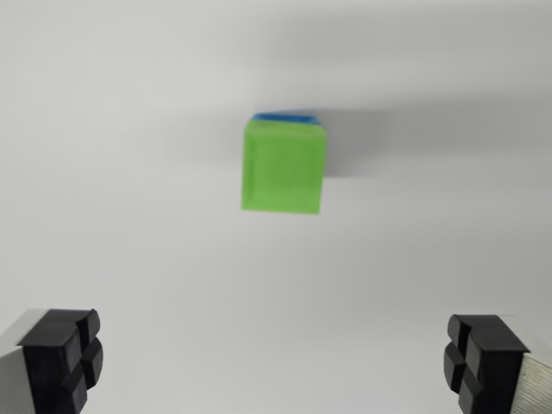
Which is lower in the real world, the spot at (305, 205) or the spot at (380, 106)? The spot at (380, 106).
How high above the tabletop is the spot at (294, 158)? Approximately 10.6 cm.
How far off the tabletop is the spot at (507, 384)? Approximately 31.3 cm.
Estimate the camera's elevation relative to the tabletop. Approximately 38.9 cm.
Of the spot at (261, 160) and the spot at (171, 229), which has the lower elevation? The spot at (171, 229).
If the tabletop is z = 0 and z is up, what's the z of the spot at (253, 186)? Approximately 10.6 cm.
